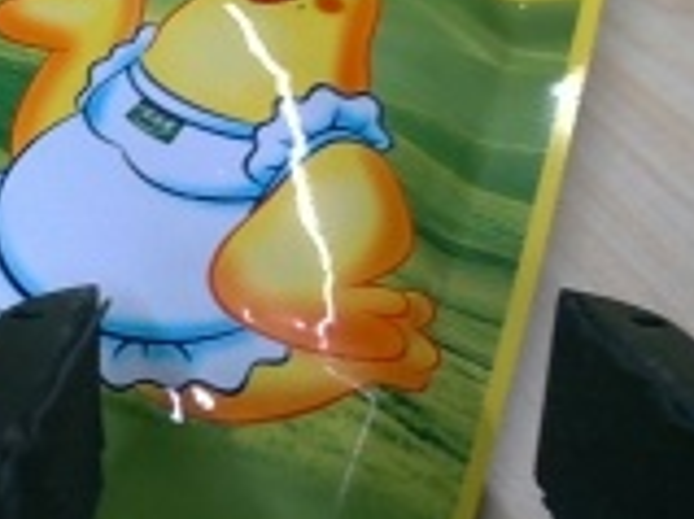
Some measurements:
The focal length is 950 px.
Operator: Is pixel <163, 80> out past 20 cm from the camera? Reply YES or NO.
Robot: NO
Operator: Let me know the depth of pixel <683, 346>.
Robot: 8.6 cm
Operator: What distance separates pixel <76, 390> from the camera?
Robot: 7.8 cm
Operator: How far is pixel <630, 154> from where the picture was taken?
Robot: 15.1 cm
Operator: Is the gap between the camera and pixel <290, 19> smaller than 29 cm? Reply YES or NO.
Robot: YES
